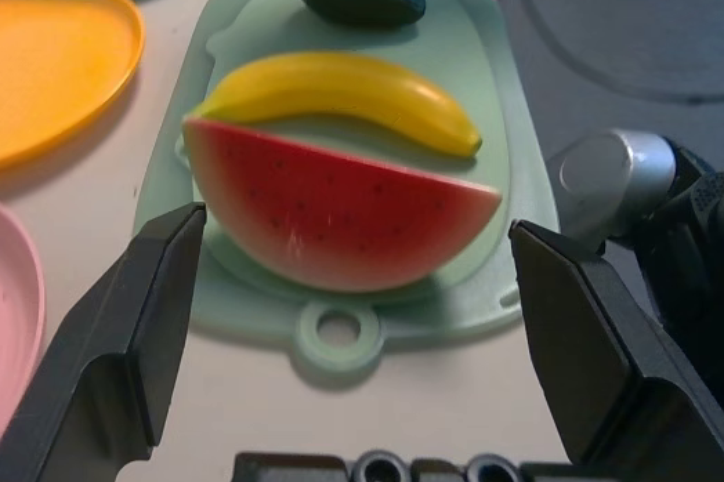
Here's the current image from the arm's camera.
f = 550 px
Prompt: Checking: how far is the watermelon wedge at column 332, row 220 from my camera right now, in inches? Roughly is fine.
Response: Around 9in

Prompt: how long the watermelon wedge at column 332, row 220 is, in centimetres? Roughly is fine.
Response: Around 11cm

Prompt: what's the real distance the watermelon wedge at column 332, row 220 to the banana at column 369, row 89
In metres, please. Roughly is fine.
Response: Around 0.12m

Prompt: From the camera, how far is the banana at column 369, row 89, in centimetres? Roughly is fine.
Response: Around 31cm

